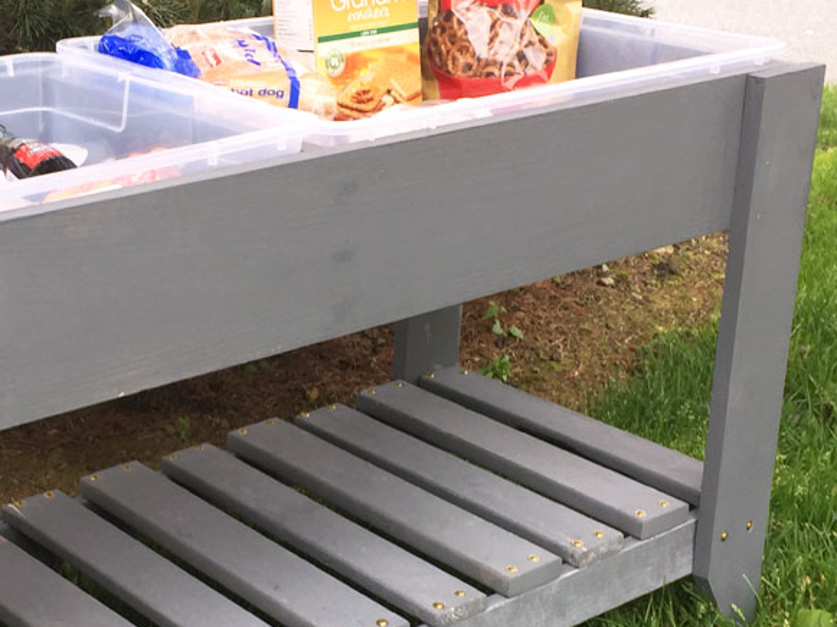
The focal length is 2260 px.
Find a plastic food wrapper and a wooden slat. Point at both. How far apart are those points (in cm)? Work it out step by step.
Plastic food wrapper: at (255, 68), depth ≈ 239.0 cm
Wooden slat: at (71, 626), depth ≈ 247.1 cm
Gap in the image plane ≈ 63.0 cm
Depth gap = 247.1 - 239.0 = 8.1 cm
Straight-line distance = √(gap in the image plane² + depth gap²) = √(63.0² + 8.1²) = 63.5 cm
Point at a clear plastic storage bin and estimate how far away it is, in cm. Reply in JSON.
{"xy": [598, 72], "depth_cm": 274.3}
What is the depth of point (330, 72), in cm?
246.0
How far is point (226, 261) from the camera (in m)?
2.11
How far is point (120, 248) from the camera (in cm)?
203.5
